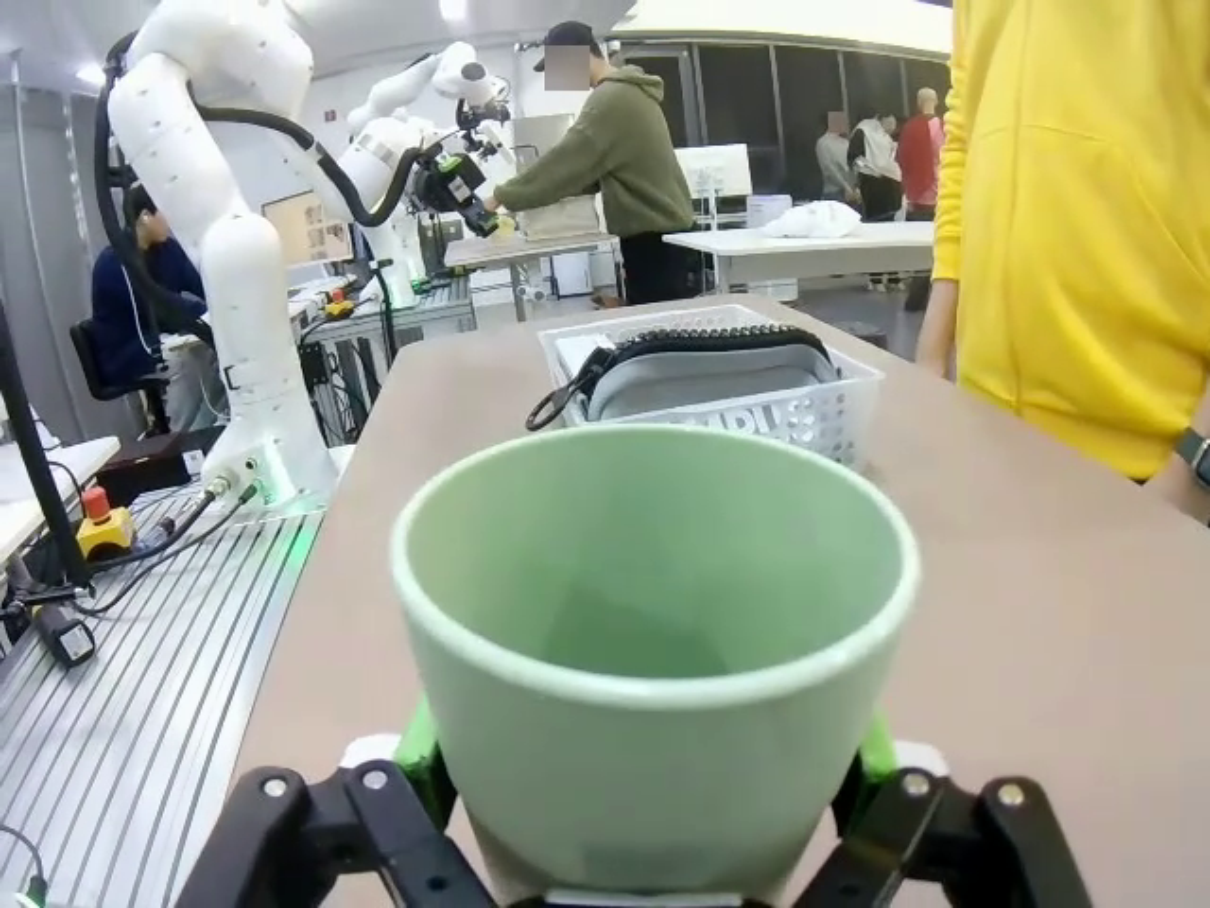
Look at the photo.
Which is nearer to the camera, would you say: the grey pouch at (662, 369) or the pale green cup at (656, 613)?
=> the pale green cup
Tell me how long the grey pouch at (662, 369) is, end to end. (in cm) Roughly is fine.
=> 19 cm
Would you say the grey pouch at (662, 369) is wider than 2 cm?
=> yes
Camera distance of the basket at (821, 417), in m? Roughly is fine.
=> 0.44 m
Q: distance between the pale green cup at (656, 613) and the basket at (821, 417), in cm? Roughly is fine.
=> 34 cm
